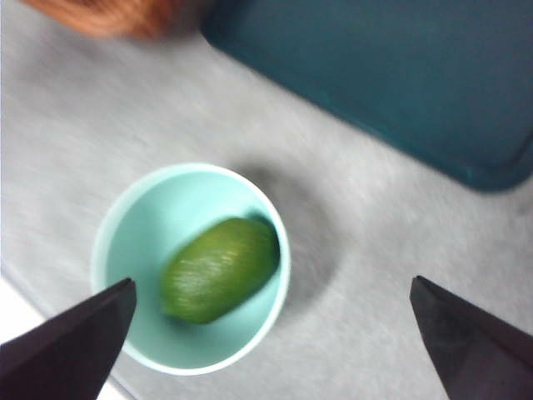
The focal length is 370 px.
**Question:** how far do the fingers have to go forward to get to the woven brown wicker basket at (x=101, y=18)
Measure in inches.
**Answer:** 7.4 inches

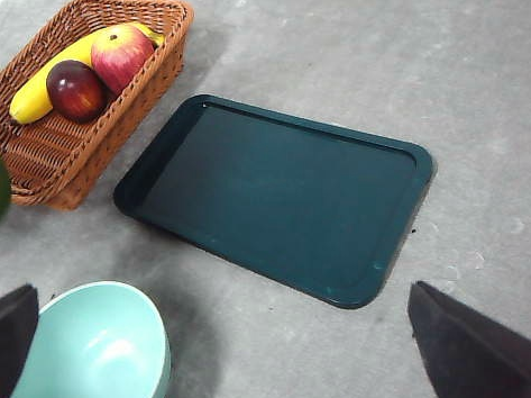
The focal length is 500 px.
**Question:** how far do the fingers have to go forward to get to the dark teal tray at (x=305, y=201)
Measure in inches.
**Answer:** 11.9 inches

